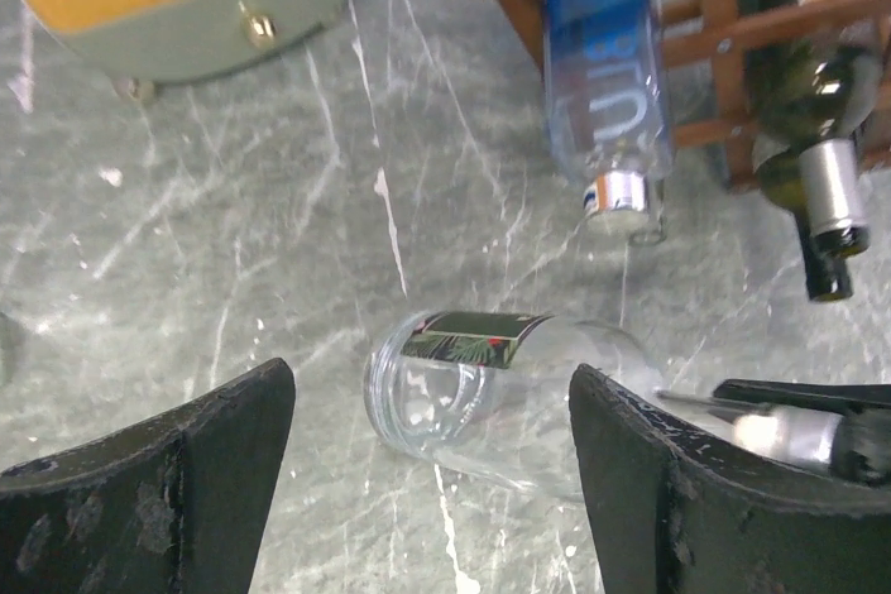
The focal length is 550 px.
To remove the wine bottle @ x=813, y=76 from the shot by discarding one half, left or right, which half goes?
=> Right
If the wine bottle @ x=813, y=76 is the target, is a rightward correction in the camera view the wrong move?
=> No
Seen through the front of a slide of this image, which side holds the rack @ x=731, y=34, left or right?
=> Right
